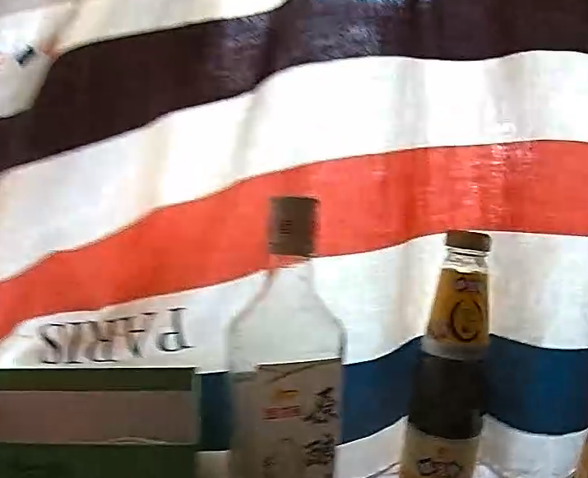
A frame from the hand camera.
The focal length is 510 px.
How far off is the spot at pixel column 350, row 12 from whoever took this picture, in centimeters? 31.7 cm.
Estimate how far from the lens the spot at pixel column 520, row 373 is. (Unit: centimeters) 32.0 cm.
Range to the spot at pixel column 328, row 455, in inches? 11.7 in.
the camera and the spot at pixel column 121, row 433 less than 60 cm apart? Yep.
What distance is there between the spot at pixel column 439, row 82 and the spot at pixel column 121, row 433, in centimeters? 34.2 cm.
